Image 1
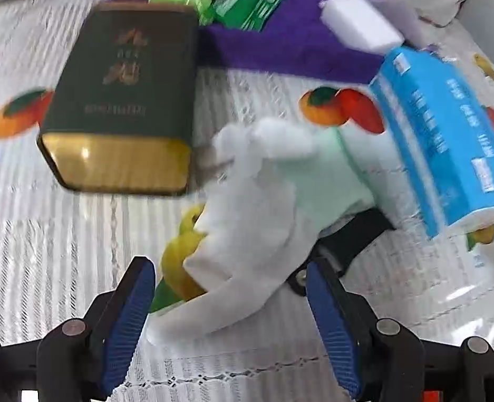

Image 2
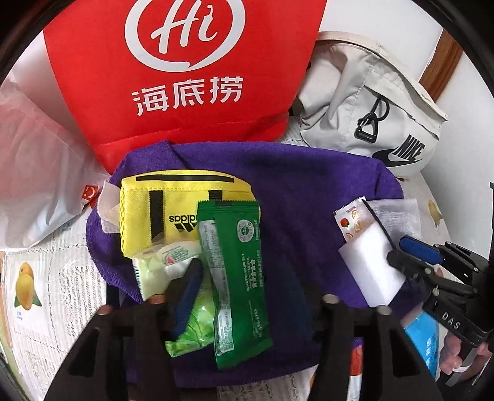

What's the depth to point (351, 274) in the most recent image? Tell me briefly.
Roughly 17.2 cm from the viewpoint.
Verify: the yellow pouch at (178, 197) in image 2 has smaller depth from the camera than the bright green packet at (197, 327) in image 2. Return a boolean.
False
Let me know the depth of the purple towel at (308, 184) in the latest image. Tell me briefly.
Close to 21.2 cm.
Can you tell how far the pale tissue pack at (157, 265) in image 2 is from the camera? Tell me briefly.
Approximately 9.9 cm.
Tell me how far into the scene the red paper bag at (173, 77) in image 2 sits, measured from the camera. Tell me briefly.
Around 11.3 cm.
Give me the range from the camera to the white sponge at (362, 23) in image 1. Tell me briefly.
Maybe 27.6 cm.
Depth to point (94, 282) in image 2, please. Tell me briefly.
I'd say 13.5 cm.
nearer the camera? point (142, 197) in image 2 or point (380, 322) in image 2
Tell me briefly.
That would be point (380, 322) in image 2.
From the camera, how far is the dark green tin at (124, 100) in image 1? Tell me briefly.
I'd say 14.3 cm.
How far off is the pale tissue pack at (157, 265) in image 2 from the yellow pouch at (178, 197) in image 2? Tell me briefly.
About 5.9 cm apart.
